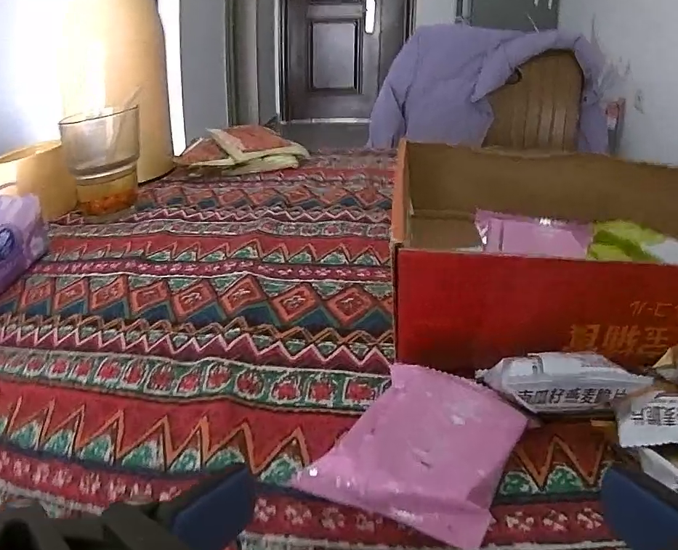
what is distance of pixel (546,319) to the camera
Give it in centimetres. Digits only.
25.0

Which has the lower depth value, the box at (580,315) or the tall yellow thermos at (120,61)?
box

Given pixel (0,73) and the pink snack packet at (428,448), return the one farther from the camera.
pixel (0,73)

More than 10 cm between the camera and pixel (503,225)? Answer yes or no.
Yes

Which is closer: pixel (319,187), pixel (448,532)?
pixel (448,532)

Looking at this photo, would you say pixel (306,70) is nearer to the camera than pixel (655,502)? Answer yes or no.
No

